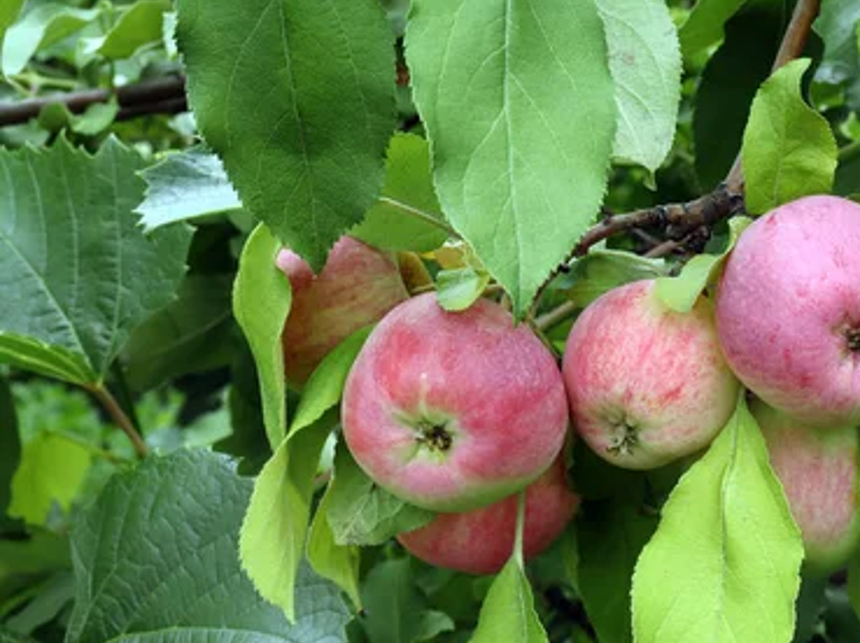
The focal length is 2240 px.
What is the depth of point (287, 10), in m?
0.517
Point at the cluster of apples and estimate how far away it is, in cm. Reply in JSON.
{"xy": [623, 378], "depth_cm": 55.9}
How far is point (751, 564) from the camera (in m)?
0.543
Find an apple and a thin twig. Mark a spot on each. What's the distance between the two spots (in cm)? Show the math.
Apple: pixel (823, 311), depth ≈ 54.6 cm
Thin twig: pixel (798, 22), depth ≈ 63.9 cm
Gap across the image ≈ 8.4 cm
Depth gap = 63.9 - 54.6 = 9.3 cm
Straight-line distance = sqrt(gap across the image^2 + depth gap^2) = sqrt(8.4^2 + 9.3^2) = 12.5 cm
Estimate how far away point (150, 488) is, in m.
0.724
